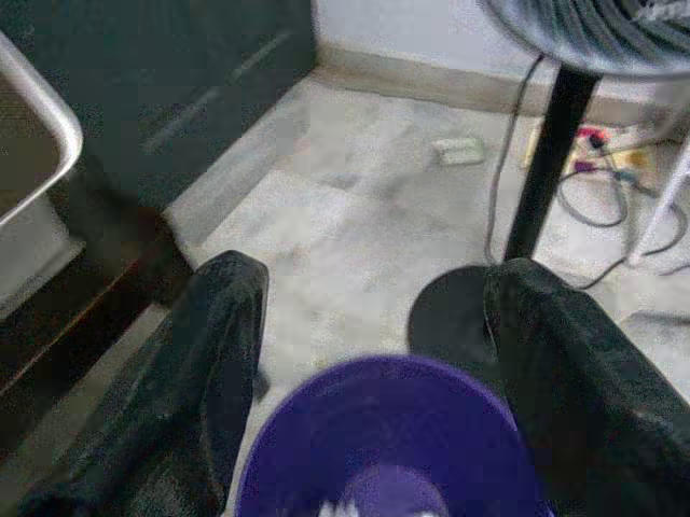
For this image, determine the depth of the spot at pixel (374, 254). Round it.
About 35 in.

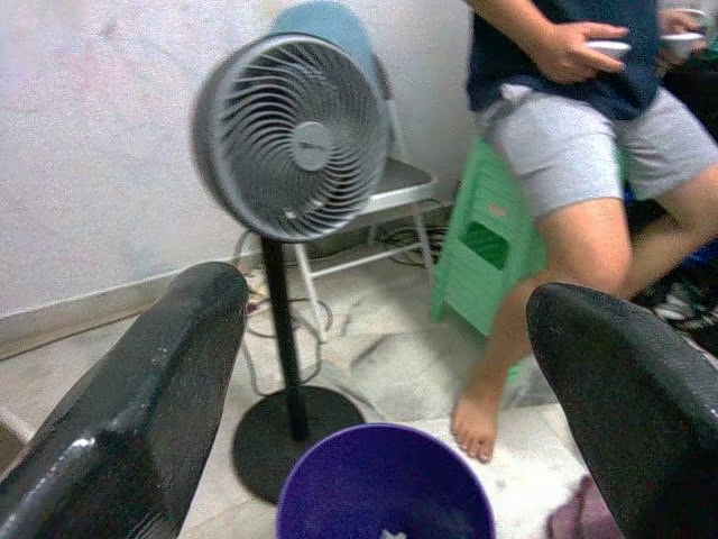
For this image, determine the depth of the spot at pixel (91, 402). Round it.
About 2 in.

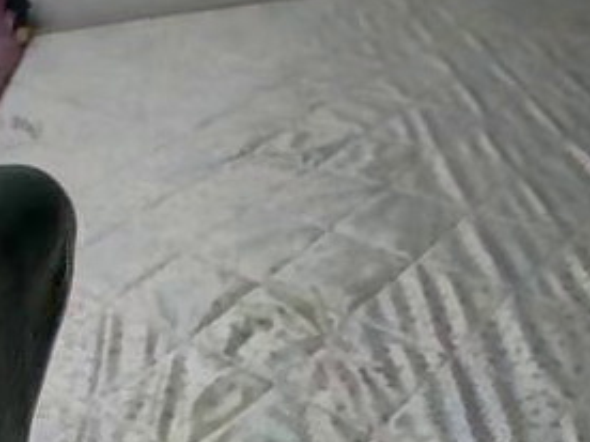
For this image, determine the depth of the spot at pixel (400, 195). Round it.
About 33 in.

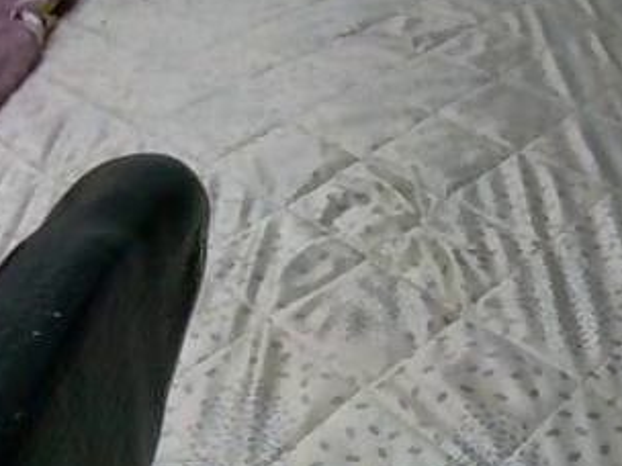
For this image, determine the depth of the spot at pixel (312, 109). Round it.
About 31 in.

